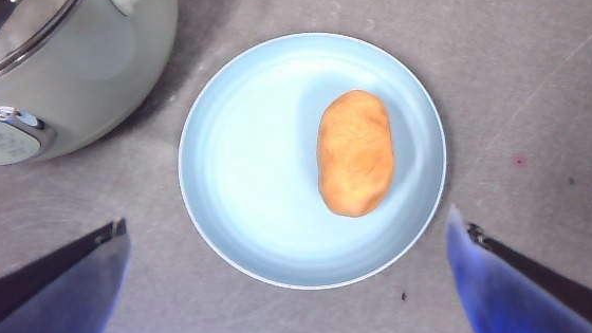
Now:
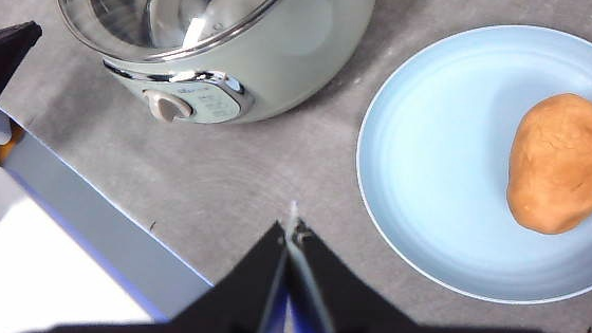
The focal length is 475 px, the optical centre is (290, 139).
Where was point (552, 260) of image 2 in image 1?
[365, 239]
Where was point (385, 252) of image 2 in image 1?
[220, 264]
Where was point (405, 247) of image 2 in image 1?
[237, 256]
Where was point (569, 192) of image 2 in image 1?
[364, 177]
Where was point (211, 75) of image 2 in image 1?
out of view
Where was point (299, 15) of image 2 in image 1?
[91, 37]
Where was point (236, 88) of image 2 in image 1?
[32, 122]
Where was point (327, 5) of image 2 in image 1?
[121, 26]
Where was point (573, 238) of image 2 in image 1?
[378, 216]
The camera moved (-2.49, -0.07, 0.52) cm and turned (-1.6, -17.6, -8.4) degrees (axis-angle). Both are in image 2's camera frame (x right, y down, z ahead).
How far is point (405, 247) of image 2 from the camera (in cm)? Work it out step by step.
Same point in image 1: (237, 256)
Lens distortion: small
Corrected for the turn = (237, 256) rotated by (1.6, 17.6, 8.4) degrees = (368, 245)
Disparity in x = 368 - 405 = -37 px
Pixels from centre = 368 - 290 = 78 px
Depth = (focal length · move right - pixels from centre · move ahead) / disparity = (475 · (-2.49) - 78 · 0.52) / (-37) = (-1182.75 - 40.56) / (-37) = -1223.31 / (-37) = 33.1 cm
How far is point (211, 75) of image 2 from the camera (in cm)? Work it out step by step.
Same point in image 1: out of view, so can't triangulate
Depth by eye ≈ 34.2 cm
